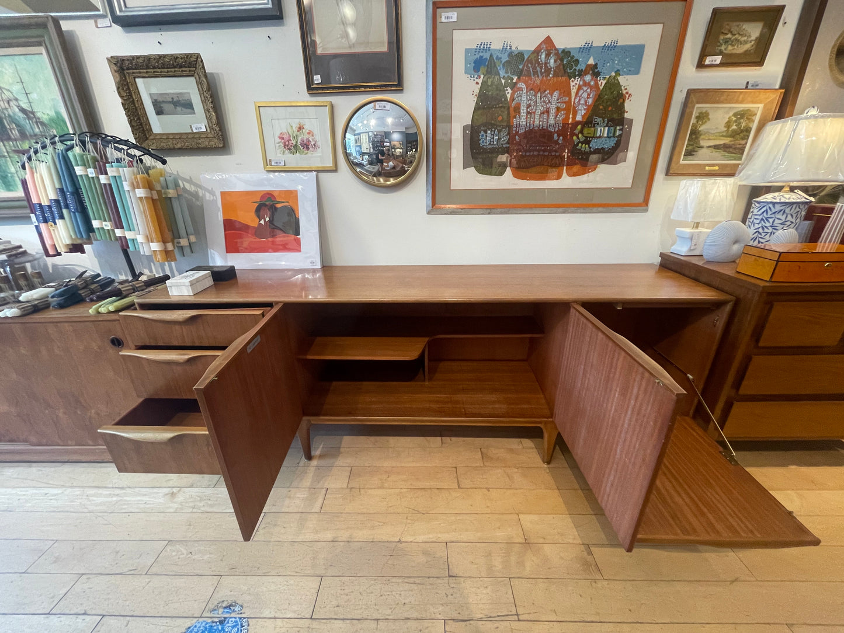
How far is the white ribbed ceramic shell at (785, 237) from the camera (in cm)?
112.2
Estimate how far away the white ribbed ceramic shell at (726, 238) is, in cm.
115.8
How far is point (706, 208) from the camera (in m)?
1.22
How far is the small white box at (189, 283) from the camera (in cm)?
109.9
